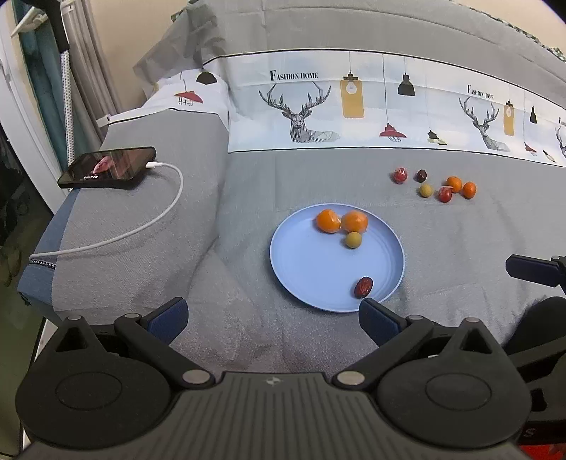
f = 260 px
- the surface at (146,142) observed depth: 14.7 inches
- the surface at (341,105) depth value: 25.1 inches
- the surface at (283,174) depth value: 21.3 inches
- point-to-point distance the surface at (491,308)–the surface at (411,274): 6.1 inches
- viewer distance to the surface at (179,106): 18.5 inches
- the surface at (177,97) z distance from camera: 18.9 inches
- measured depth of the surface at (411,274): 14.2 inches
